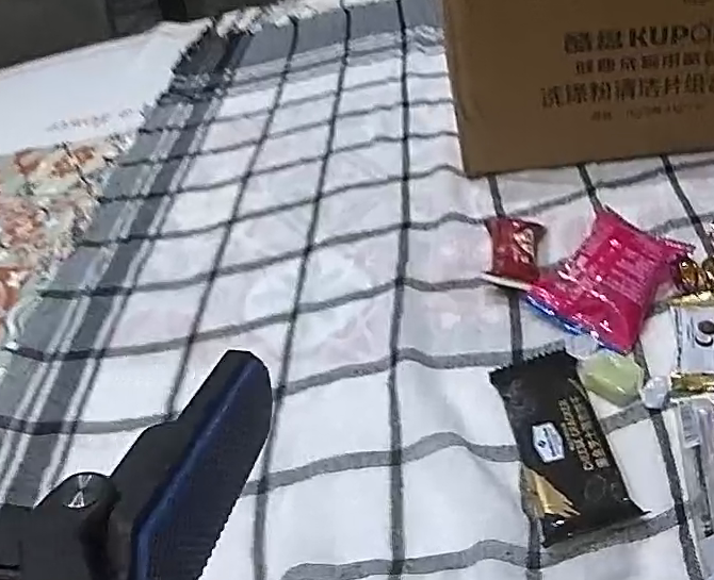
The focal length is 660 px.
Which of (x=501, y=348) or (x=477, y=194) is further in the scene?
(x=477, y=194)

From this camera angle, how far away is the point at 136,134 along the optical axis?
573 mm

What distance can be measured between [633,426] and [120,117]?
0.554m

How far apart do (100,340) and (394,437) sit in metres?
0.196

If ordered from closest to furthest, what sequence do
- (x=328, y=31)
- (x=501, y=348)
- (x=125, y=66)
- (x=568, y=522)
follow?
(x=568, y=522) < (x=501, y=348) < (x=328, y=31) < (x=125, y=66)

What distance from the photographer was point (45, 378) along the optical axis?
14.18 inches

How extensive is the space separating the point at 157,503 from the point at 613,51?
13.50 inches

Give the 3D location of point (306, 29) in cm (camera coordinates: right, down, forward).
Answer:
(-6.4, -28.7, 69.3)

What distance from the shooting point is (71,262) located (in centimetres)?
44.2

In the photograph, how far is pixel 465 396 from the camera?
0.954ft

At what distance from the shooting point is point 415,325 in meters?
0.329

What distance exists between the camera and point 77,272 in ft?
1.415

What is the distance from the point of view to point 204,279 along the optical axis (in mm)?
395

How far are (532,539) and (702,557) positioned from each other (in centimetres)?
6.5

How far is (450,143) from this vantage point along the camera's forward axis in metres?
0.446

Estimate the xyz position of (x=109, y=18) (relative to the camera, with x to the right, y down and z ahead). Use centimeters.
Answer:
(-37.5, -36.9, 84.5)

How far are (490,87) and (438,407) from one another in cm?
18.8

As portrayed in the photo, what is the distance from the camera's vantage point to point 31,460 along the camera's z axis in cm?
31.6

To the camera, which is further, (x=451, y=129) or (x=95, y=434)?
(x=451, y=129)

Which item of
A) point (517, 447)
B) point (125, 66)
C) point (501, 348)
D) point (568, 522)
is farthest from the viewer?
point (125, 66)

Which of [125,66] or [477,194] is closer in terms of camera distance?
[477,194]

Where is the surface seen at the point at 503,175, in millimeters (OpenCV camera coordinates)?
(93, -73, 406)
